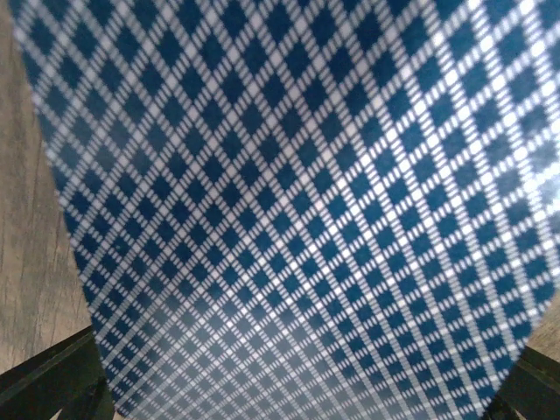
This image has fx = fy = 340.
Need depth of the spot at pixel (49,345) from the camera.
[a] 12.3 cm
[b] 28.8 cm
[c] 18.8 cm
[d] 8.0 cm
[a]
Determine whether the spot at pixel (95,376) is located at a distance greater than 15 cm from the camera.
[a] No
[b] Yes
[a]
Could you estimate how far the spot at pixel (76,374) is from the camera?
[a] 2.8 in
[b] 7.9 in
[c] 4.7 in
[a]
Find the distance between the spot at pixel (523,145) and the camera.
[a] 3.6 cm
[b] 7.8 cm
[a]
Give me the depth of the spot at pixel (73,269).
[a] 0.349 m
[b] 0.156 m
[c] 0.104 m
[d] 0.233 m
[c]
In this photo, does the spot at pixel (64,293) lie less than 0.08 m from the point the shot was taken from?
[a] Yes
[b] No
[b]
